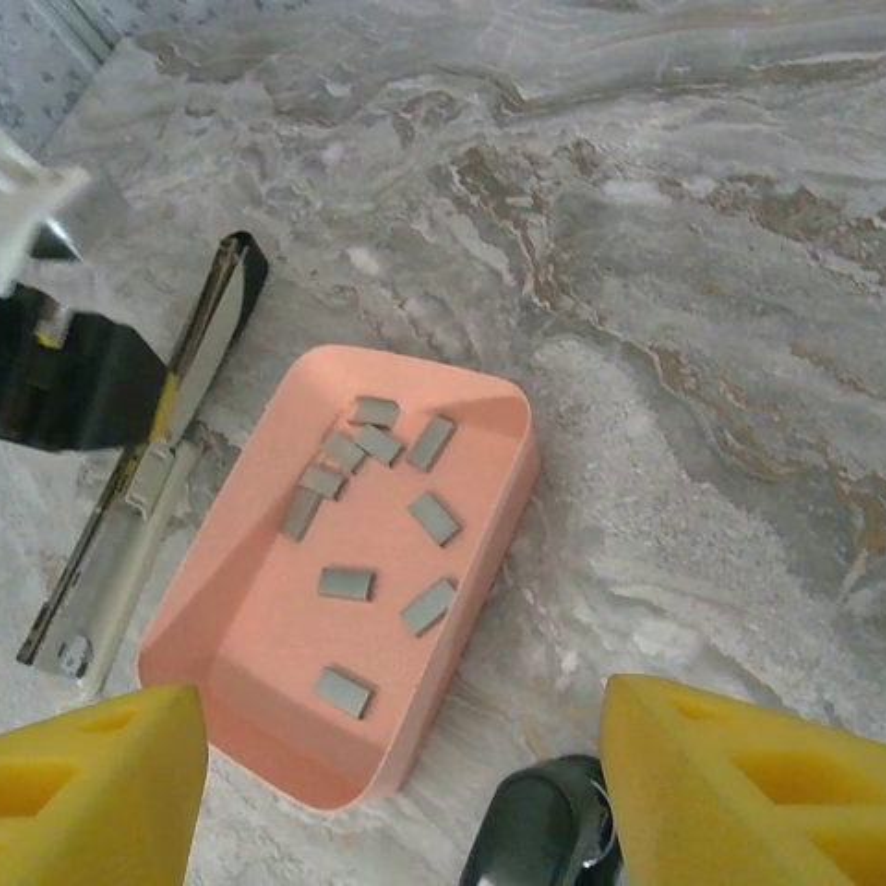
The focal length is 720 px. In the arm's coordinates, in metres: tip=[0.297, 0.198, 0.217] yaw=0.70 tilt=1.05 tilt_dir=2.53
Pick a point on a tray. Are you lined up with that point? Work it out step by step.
Tray: pixel (490, 536)
Where the gripper would land if lowered straight down: (639, 820)
Gap right in the picture ≈ -0.033 m
Gap up in the picture ≈ 0.100 m
Picture right, in the arm's axes = (cos(yaw), sin(yaw)) = (cos(0.70), sin(0.70)) = (0.765, 0.644)
Picture up, in the arm's axes = (-sin(yaw), cos(yaw)) = (-0.644, 0.765)
Move = gap right · picture right + gap up · picture up = -0.033 · (0.765, 0.644) + 0.100 · (-0.644, 0.765) = (-0.090, 0.055) m
New position = tip + move = (0.297, 0.198) + (-0.090, 0.055) = (0.207, 0.253) m
Length of the move = √((-0.090)² + 0.055²) = 0.105 m
Lined up (within 0.02 m)? 0.105 ≥ 0.02, so no
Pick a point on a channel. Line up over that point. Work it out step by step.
Channel: pixel (117, 562)
Where the gripper would land if lowered straight down: (639, 820)
Gap right in the picture ≈ -0.246 m
Gap up in the picture ≈ 0.133 m
Picture right, in the arm's axes = (cos(yaw), sin(yaw)) = (cos(0.70), sin(0.70)) = (0.765, 0.644)
Picture up, in the arm's axes = (-sin(yaw), cos(yaw)) = (-0.644, 0.765)
Move = gap right · picture right + gap up · picture up = -0.246 · (0.765, 0.644) + 0.133 · (-0.644, 0.765) = (-0.274, -0.057) m
New position = tip + move = (0.297, 0.198) + (-0.274, -0.057) = (0.023, 0.141) m
Length of the move = √((-0.274)² + (-0.057)²) = 0.280 m
Lined up to begin with (within 0.02 m)? 0.280 ≥ 0.02, so no
